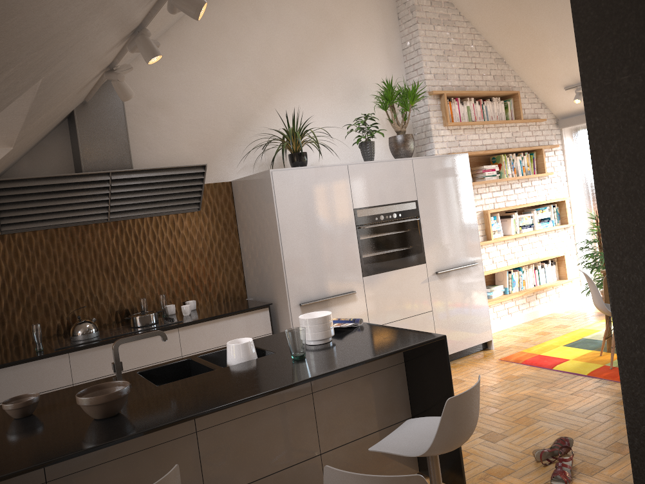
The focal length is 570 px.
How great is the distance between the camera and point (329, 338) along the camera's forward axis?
3.08m

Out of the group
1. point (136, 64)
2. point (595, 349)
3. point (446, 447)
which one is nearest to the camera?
point (446, 447)

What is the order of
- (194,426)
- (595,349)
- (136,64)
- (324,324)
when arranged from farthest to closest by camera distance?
(595,349) > (136,64) > (324,324) > (194,426)

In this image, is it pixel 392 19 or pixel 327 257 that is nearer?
pixel 327 257

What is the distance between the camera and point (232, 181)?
5161mm

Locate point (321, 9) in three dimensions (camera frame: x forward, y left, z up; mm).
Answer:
(5748, 10, 2385)

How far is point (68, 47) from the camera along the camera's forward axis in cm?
179

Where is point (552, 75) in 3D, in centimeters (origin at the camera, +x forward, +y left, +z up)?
(666, -272, 197)

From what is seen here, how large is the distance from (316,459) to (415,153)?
420 cm

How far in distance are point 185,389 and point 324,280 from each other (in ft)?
7.55

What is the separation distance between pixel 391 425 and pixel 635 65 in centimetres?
286

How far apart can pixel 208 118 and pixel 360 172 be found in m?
1.45

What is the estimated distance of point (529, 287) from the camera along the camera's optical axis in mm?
6935

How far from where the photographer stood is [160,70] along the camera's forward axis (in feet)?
15.9

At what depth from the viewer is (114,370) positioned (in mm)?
2785

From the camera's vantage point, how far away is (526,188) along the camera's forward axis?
272 inches

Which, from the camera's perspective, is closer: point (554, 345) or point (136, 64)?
point (136, 64)

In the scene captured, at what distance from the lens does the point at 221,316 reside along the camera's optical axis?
4.46m

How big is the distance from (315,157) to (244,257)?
4.18 ft

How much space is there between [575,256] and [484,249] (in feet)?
5.55

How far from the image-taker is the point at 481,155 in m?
6.72

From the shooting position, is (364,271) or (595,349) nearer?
(364,271)

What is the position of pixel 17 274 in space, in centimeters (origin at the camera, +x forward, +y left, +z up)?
(426, 227, -24)
